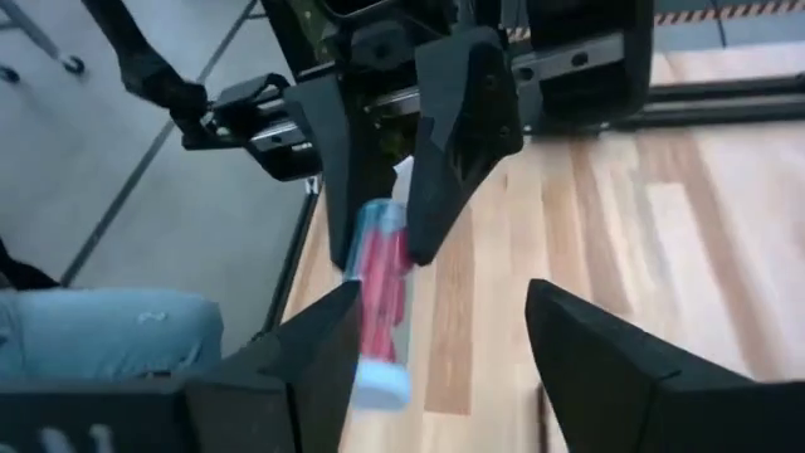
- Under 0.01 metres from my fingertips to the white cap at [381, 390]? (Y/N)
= N
